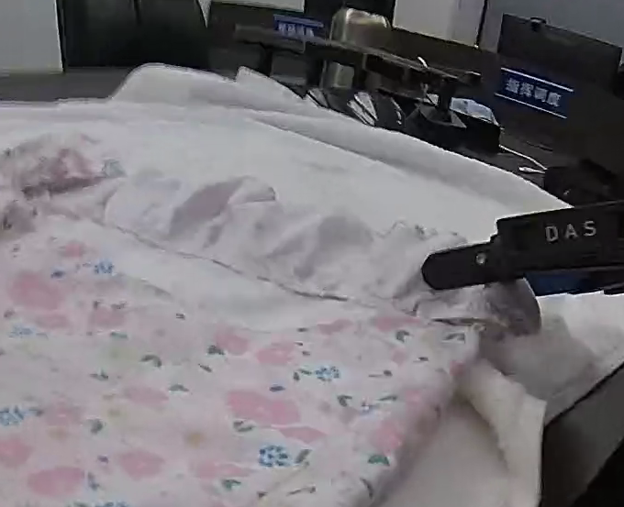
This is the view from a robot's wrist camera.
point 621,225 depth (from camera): 10.0 in.
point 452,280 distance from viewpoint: 12.0 in.
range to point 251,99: 32.7 in.
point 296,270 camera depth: 13.5 in.
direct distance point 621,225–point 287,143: 20.6 in.
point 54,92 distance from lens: 36.5 in.
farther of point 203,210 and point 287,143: Point 287,143.
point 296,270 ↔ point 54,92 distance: 28.9 in.
